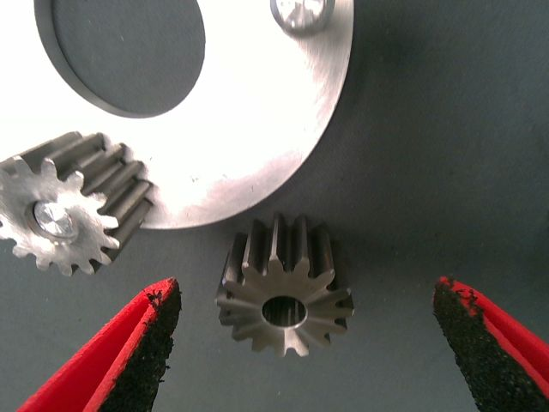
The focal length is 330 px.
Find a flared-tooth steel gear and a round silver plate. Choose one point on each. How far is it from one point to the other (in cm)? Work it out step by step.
Flared-tooth steel gear: pixel (280, 299), depth ≈ 12.7 cm
Round silver plate: pixel (256, 112), depth ≈ 10.8 cm
Difference across the image ≈ 6.8 cm
Depth difference = 12.7 - 10.8 = 1.9 cm
Total distance = √(difference across the image² + depth difference²) = √(6.8² + 1.9²) = 7.1 cm
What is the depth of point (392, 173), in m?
0.125
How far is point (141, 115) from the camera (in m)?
0.113
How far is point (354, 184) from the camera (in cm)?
12.7
